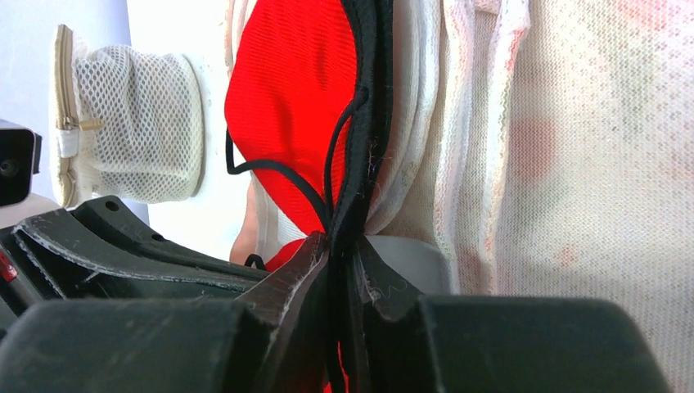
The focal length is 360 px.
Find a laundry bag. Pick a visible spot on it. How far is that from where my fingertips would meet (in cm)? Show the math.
Where the fingertips would meet: pixel (337, 239), depth ≈ 14.9 cm
Laundry bag: pixel (126, 106), depth ≈ 31.0 cm
Forward = object depth − fingertip depth = 31.0 − 14.9 = 16.1 cm
Right of the fingertips ≈ -18.9 cm
Down from the fingertips ≈ -9.7 cm
Total distance = √(forward² + right² + down²) = √(16.1² + (-18.9)² + (-9.7)²) = 26.7 cm
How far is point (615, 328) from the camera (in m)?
0.032
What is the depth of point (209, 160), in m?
0.354
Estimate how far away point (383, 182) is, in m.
0.148
